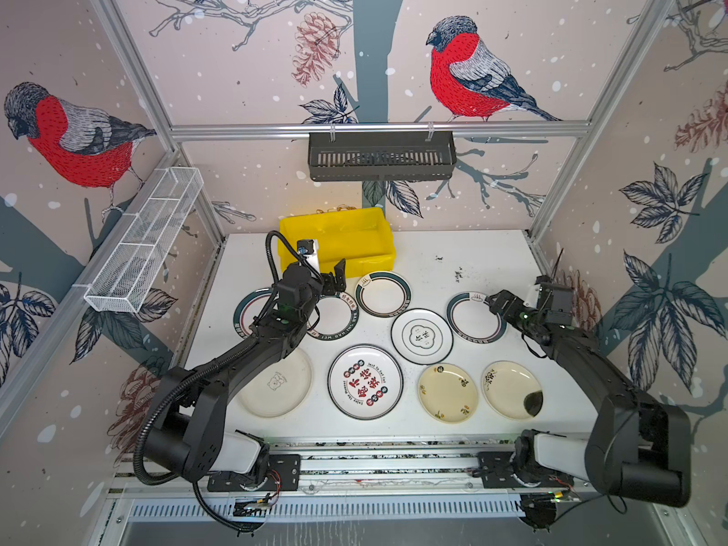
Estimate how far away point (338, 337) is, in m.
0.957
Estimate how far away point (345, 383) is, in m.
0.876
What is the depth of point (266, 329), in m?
0.618
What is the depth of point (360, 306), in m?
1.024
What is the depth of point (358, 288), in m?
1.075
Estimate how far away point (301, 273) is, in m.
0.667
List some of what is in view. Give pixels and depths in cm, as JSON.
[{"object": "white plate red characters", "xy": [365, 381], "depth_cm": 88.0}]
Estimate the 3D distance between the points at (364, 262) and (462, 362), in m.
0.424
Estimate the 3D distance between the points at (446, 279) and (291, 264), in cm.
55.6
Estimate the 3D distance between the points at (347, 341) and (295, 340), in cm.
33.6
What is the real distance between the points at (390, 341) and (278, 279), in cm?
43.9
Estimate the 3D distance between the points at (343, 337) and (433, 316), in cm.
27.8
